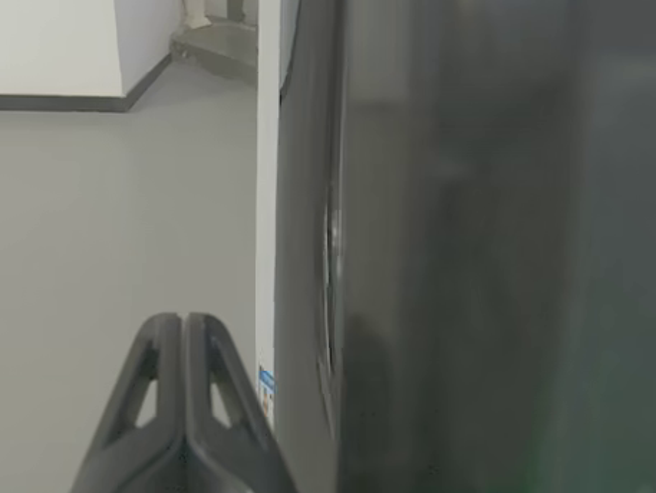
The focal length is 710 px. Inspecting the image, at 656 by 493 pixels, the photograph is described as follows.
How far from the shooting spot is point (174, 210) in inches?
54.27

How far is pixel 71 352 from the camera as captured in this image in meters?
0.949

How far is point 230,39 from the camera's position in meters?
2.053

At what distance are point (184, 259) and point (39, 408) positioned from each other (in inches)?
16.69

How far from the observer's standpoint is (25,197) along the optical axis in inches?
55.33

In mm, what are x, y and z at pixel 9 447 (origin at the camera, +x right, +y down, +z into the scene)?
(-377, 241, 776)

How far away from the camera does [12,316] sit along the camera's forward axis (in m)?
1.024

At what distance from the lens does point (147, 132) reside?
5.872ft

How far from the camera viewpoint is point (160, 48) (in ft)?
6.385

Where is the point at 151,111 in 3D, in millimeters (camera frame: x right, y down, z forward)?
(-496, -383, 1944)

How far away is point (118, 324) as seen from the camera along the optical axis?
1.016m

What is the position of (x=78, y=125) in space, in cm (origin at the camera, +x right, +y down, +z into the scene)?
(-67.1, -33.1, 182.6)

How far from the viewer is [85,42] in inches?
67.16

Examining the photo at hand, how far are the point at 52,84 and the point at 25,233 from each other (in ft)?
2.178
